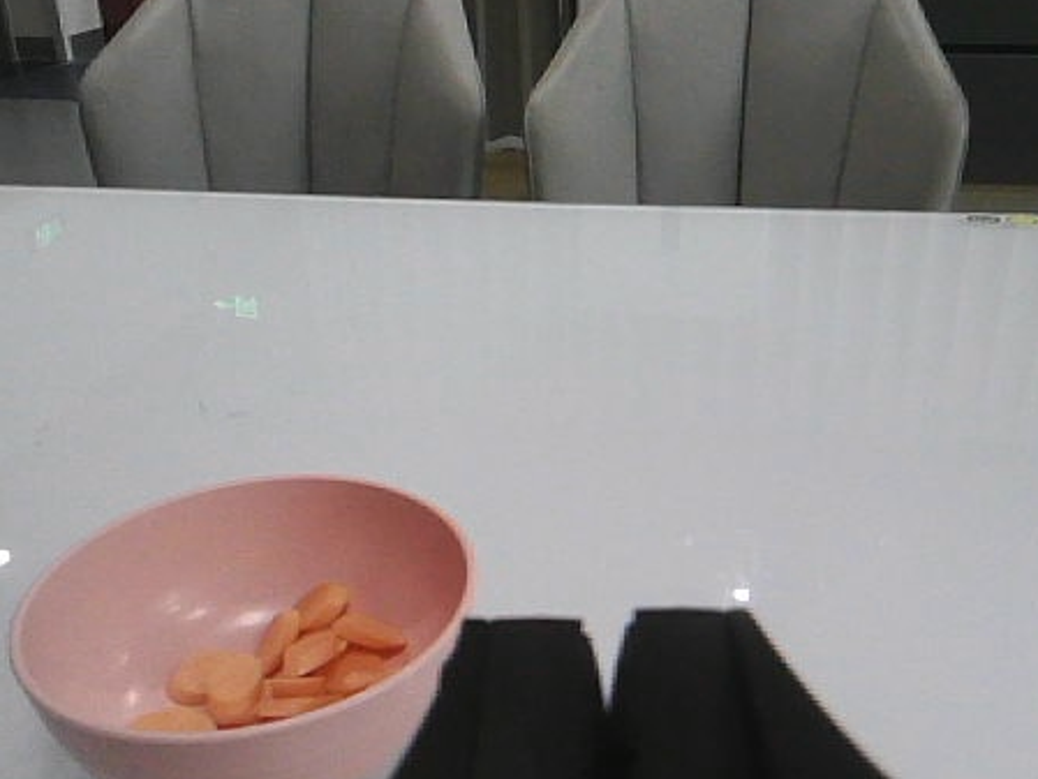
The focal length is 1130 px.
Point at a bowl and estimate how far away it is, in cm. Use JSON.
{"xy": [188, 576], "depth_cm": 38.7}
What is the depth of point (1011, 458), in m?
0.522
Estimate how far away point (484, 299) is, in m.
0.719
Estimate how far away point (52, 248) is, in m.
0.825
